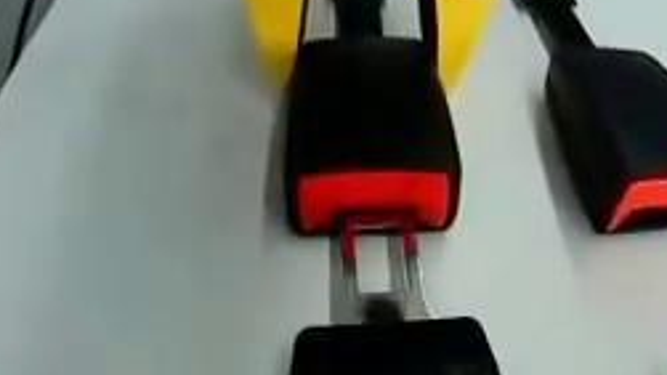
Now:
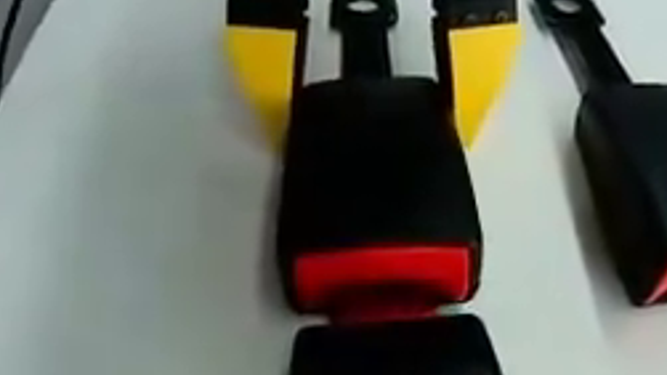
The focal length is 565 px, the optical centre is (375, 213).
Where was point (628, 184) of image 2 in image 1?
[588, 123]
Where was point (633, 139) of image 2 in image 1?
[595, 88]
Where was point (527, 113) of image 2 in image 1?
[503, 73]
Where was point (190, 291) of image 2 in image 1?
[197, 210]
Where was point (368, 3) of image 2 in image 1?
out of view
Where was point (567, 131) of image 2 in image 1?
[538, 90]
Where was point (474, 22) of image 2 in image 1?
out of view
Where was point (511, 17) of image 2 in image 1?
out of view
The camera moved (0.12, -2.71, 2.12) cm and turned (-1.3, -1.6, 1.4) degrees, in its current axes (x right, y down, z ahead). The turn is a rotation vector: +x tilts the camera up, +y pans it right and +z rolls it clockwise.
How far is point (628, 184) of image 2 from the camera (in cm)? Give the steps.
In image 1: (588, 123)
Lens distortion: too large to triangulate
Estimated depth: about 15.2 cm
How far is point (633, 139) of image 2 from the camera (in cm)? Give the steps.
In image 1: (595, 88)
Lens distortion: too large to triangulate
Estimated depth: about 16.0 cm
